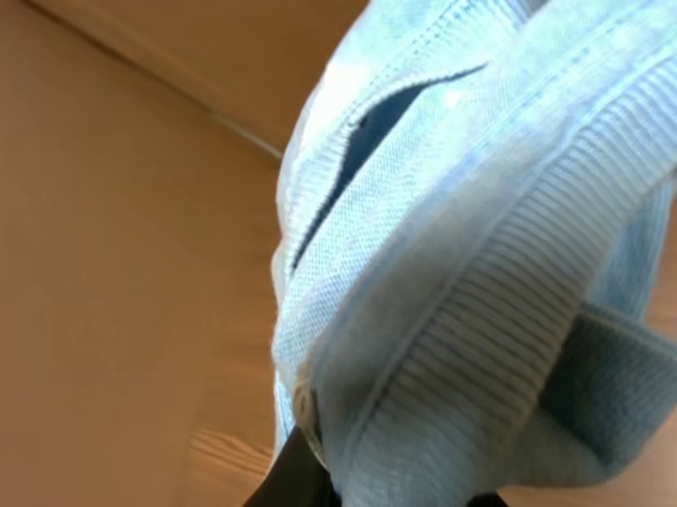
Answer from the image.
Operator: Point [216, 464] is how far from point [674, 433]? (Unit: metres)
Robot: 0.508 m
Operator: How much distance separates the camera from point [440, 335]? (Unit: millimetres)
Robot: 73 mm
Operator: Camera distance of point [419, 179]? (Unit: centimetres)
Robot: 9.1 cm
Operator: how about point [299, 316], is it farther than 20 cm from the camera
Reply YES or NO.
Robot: NO
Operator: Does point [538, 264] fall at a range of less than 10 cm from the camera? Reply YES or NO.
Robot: YES
